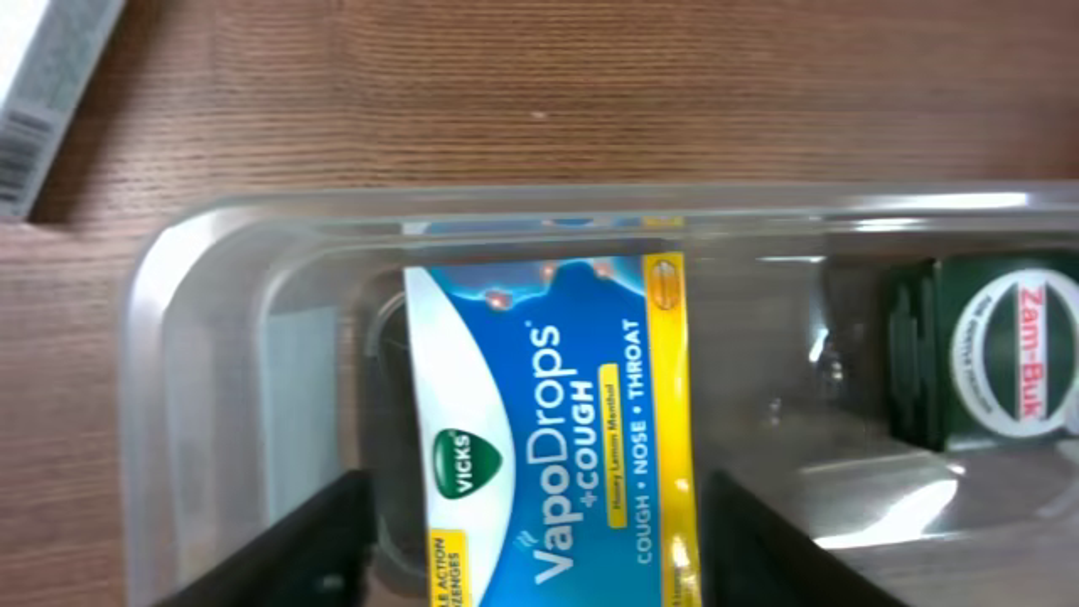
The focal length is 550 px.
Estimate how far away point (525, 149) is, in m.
0.18
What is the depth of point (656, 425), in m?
0.14
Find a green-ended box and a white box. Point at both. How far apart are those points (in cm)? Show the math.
Green-ended box: pixel (980, 309), depth ≈ 17.1 cm
White box: pixel (54, 31), depth ≈ 14.5 cm
Difference across the image ≈ 27.9 cm
Depth difference = 17.1 − 14.5 = 2.6 cm
Distance = √(difference across the image² + depth difference²) = √(27.9² + 2.6²) = 28.0 cm
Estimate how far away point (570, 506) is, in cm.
13.4
